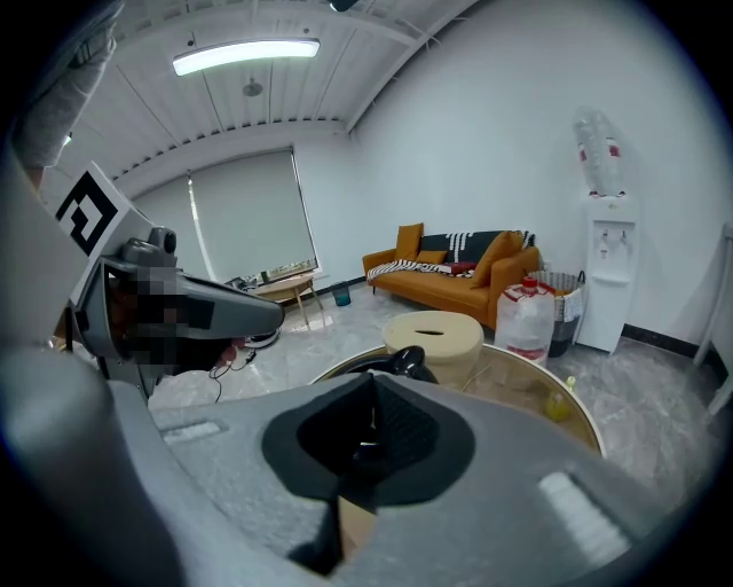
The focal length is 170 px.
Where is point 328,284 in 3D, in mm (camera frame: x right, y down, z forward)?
(-714, -54, 2962)

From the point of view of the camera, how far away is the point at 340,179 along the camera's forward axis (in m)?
2.67

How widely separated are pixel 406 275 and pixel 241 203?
2731 mm

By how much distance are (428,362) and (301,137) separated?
3.50 metres

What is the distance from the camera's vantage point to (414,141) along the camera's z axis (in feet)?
5.26

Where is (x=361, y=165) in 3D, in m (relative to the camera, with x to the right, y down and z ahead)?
(-0.138, -2.110, 2.637)

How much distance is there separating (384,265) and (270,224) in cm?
194.9

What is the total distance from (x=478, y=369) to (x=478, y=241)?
1352 millimetres

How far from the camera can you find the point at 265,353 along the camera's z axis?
1.41 meters

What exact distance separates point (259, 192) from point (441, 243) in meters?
2.79

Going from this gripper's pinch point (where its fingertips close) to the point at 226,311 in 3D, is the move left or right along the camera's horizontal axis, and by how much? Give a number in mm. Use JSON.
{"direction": "left", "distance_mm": 91}

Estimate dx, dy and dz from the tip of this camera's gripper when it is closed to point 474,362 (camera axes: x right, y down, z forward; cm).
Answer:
(22.5, 10.2, 20.4)

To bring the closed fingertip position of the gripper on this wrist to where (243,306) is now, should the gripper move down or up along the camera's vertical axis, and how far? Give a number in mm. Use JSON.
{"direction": "up", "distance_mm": 40}

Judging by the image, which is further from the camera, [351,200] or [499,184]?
[351,200]

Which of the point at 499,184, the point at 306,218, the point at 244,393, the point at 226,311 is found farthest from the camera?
the point at 306,218

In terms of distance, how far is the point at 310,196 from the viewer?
2.57 meters

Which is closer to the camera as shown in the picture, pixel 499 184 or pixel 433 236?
pixel 499 184

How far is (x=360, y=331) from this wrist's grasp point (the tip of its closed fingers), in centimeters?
145.0

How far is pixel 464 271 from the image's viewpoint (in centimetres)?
118.3

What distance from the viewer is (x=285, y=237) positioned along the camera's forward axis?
261.8 centimetres

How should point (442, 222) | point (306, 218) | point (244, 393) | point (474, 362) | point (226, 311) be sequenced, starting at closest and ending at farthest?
point (226, 311)
point (474, 362)
point (244, 393)
point (442, 222)
point (306, 218)

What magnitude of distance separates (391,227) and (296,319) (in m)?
1.86

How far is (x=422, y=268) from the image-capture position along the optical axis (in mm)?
1551

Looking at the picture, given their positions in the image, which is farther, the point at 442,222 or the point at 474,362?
the point at 442,222

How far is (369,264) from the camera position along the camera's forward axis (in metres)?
2.18

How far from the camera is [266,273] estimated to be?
2.61 m

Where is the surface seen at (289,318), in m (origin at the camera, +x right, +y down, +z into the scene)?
(-1.072, 0.404, 2.186)
